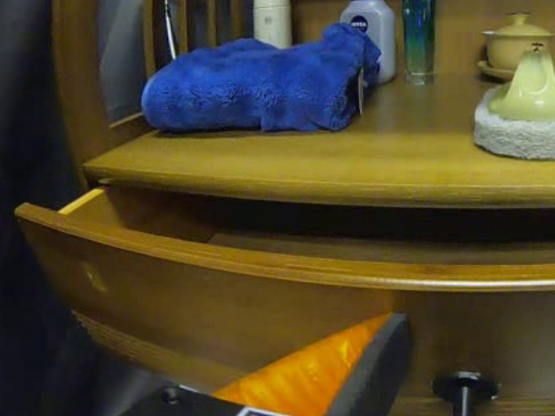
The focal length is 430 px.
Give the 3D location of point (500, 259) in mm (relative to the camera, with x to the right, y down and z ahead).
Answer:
(167, 49, 302)

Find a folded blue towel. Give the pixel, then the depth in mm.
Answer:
(260, 85), 291 mm

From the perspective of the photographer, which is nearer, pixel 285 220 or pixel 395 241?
pixel 395 241

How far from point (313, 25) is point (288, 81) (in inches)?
11.68

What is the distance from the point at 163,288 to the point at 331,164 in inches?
4.83

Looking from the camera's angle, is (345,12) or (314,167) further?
(345,12)

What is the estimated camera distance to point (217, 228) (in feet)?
1.440

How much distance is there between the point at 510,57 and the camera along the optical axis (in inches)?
14.69

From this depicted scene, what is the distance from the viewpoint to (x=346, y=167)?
0.786 feet

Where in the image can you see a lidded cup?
(517, 44)

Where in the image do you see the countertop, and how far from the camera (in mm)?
(386, 160), 238 mm

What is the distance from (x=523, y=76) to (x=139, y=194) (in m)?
0.288

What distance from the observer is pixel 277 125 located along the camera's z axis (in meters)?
0.312

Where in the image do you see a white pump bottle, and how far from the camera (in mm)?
(273, 0), 451 mm

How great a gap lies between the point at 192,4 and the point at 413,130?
0.268 m

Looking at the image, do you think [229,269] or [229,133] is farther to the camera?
[229,133]

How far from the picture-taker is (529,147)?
0.198 metres

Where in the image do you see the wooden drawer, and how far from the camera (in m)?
(227, 286), 0.172 m

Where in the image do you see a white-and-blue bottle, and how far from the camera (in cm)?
(370,21), 42.1 cm

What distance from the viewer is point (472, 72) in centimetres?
47.1

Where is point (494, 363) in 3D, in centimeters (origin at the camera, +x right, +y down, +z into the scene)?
(7.2, 7.0, 13.9)

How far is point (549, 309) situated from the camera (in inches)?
4.69

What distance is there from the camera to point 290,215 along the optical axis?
1.448ft
